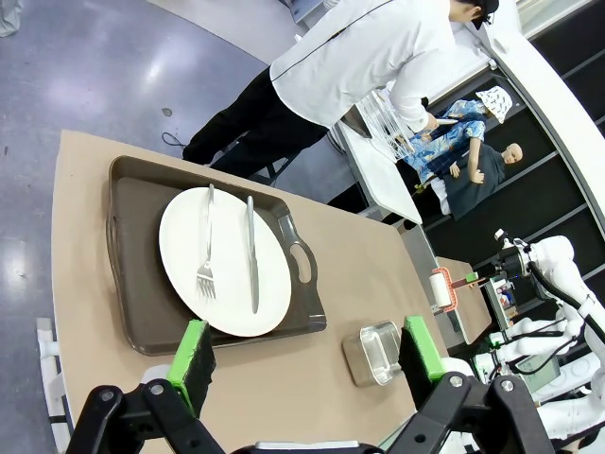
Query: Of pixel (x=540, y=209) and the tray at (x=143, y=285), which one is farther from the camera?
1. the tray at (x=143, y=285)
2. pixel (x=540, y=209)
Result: 2
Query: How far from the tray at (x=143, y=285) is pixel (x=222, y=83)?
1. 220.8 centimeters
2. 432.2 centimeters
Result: 1
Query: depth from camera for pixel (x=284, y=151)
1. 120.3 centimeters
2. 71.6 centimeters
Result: 1
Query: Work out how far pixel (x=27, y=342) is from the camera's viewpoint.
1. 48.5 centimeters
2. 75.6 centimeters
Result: 2
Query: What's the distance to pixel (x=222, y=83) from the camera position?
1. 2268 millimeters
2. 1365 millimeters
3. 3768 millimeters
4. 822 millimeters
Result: 1
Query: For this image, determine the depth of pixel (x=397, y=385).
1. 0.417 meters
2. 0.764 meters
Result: 2
